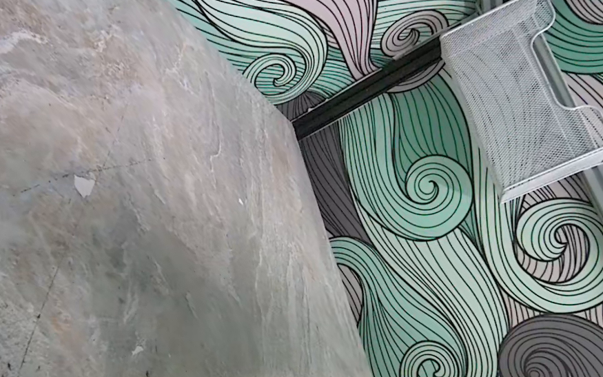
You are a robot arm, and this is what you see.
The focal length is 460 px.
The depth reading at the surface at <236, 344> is 40 cm.
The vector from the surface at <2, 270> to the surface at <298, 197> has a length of 56 cm.
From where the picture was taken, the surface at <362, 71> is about 92 cm away.
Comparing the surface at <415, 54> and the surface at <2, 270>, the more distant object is the surface at <415, 54>.
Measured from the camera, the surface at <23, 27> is 33 cm away.
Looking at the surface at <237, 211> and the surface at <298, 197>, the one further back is the surface at <298, 197>.
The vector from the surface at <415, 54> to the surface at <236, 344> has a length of 67 cm.
